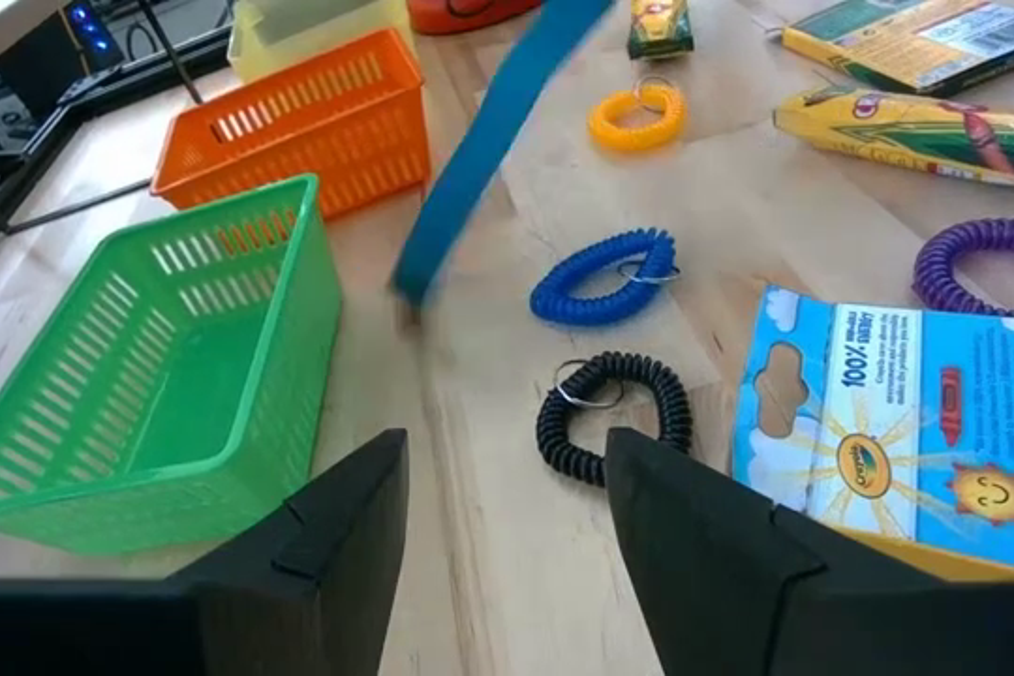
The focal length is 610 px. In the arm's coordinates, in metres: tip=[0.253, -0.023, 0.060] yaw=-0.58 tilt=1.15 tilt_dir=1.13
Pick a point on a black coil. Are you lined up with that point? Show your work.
Black coil: at (577, 462)
Spot straight below the gripper: (580, 612)
Offset right in the image ≈ 0.006 m
Offset up in the image ≈ 0.042 m
Image right, in the arm's axes = (cos(yaw), sin(yaw)) = (cos(-0.58), sin(-0.58)) = (0.836, -0.548)
Image up, in the arm's axes = (-sin(yaw), cos(yaw)) = (0.548, 0.836)
Move = offset right · image right + offset up · image up = 0.006 · (0.836, -0.548) + 0.042 · (0.548, 0.836) = (0.028, 0.032) m
New position = tip + move = (0.253, -0.023) + (0.028, 0.032) = (0.281, 0.009) m
Length of the move = √(0.028² + 0.032²) = 0.043 m
Lined up (within 0.02 m)? 0.043 ≥ 0.02, so no
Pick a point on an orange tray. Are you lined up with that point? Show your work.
Orange tray: at (340, 130)
Spot straight below the gripper: (580, 612)
Offset right in the image ≈ -0.079 m
Offset up in the image ≈ 0.222 m
Image right, in the arm's axes = (cos(yaw), sin(yaw)) = (cos(-0.58), sin(-0.58)) = (0.836, -0.548)
Image up, in the arm's axes = (-sin(yaw), cos(yaw)) = (0.548, 0.836)
Move = offset right · image right + offset up · image up = -0.079 · (0.836, -0.548) + 0.222 · (0.548, 0.836) = (0.056, 0.229) m
New position = tip + move = (0.253, -0.023) + (0.056, 0.229) = (0.309, 0.206) m
Length of the move = √(0.056² + 0.229²) = 0.236 m
Lined up (within 0.02 m)? 0.236 ≥ 0.02, so no
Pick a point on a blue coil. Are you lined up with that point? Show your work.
Blue coil: at (556, 307)
Spot straight below the gripper: (580, 612)
Offset right in the image ≈ 0.007 m, ignoring height (the point only appears left of the landing spot because of the viewpoint)
Offset up in the image ≈ 0.112 m
Image right, in the arm's axes = (cos(yaw), sin(yaw)) = (cos(-0.58), sin(-0.58)) = (0.836, -0.548)
Image up, in the arm's axes = (-sin(yaw), cos(yaw)) = (0.548, 0.836)
Move = offset right · image right + offset up · image up = 0.007 · (0.836, -0.548) + 0.112 · (0.548, 0.836) = (0.067, 0.090) m
New position = tip + move = (0.253, -0.023) + (0.067, 0.090) = (0.320, 0.067) m
Length of the move = √(0.067² + 0.090²) = 0.112 m
Lined up (within 0.02 m)? 0.112 ≥ 0.02, so no
